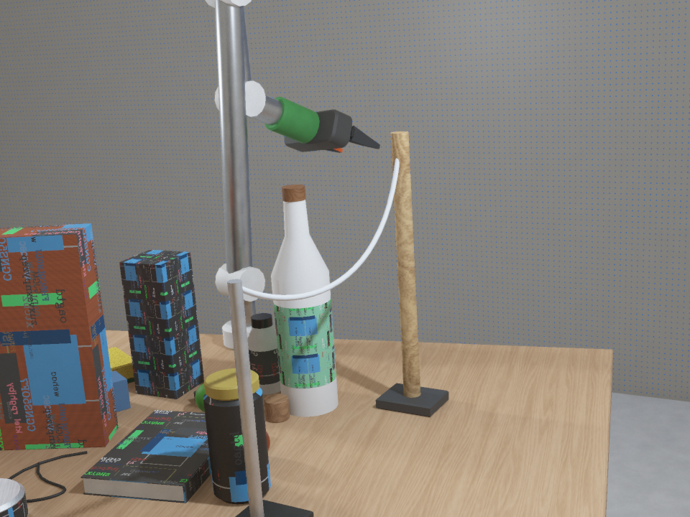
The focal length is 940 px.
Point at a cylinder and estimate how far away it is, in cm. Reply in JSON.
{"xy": [277, 408], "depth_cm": 121.8}
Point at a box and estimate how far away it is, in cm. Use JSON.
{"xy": [162, 323], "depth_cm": 129.8}
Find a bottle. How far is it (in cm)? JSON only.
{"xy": [304, 316], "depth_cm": 120.3}
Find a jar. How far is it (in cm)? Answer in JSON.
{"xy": [231, 436], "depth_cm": 99.8}
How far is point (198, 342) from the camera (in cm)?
136.3
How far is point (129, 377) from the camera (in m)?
1.394
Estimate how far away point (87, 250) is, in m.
1.153
